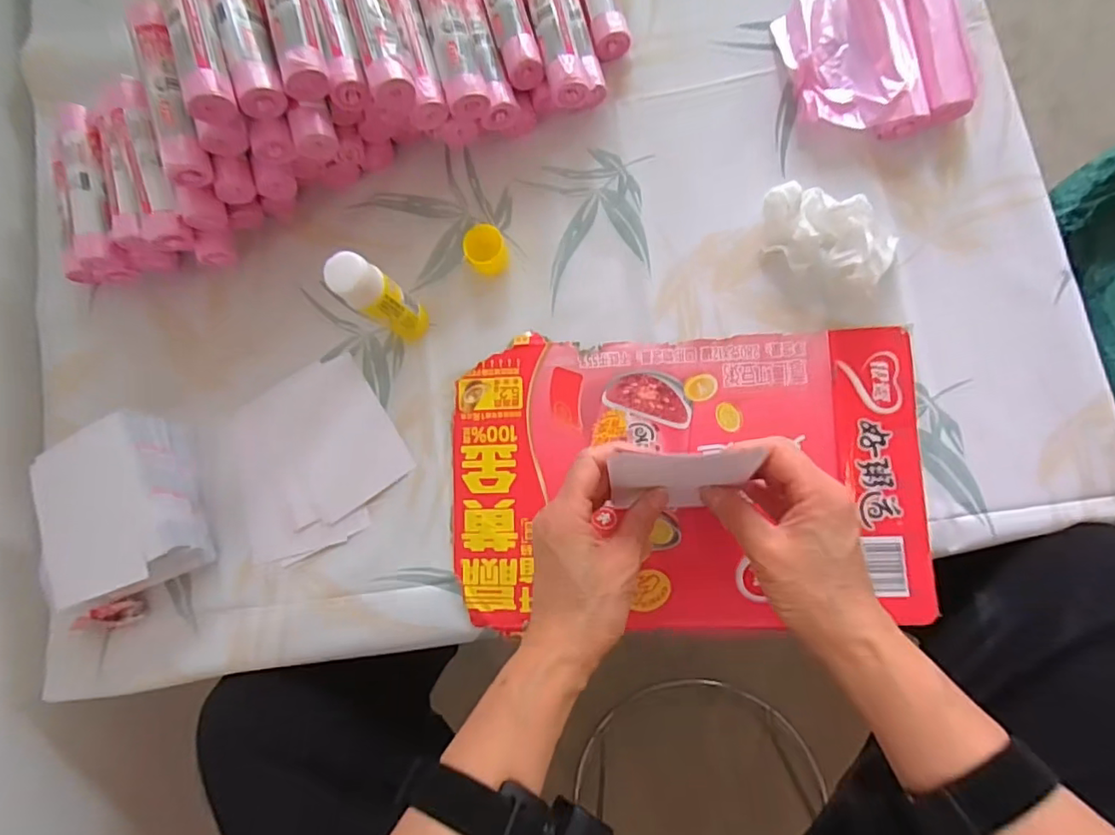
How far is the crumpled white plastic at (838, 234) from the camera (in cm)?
39.8
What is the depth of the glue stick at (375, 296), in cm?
40.1
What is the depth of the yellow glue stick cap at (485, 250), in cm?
43.4
